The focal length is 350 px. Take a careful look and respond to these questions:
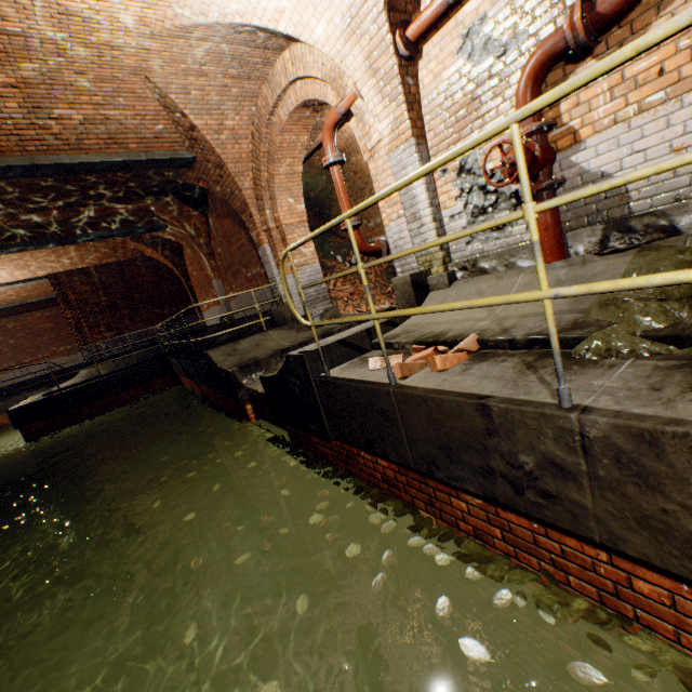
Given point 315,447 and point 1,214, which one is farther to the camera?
point 1,214

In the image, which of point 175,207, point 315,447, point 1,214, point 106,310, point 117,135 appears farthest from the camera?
point 106,310

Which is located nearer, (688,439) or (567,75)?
(688,439)

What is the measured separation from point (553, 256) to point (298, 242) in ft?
8.09

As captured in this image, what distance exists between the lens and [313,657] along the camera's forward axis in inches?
220

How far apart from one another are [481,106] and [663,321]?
2911 mm

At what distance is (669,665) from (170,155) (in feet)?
30.6

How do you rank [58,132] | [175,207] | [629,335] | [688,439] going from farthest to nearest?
[175,207], [58,132], [629,335], [688,439]

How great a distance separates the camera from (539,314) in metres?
2.89

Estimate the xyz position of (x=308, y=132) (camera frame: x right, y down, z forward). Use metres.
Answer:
(-0.76, -4.34, 7.04)

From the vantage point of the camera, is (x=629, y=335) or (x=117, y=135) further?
(x=117, y=135)

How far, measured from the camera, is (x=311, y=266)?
827 centimetres

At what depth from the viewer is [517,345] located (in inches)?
103

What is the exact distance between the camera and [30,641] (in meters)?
8.59

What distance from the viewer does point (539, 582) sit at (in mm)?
2170

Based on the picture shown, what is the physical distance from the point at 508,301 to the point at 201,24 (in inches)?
222

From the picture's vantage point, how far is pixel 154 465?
44.8ft

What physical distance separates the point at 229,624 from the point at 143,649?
6.66 ft

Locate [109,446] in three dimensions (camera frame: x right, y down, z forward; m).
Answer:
(-8.79, 3.72, 12.88)

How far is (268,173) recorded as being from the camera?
7496 millimetres

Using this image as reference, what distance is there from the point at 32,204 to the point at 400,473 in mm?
10727

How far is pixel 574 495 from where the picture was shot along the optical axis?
170cm

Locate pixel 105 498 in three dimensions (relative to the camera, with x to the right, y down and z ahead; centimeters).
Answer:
(-889, 566, 1279)
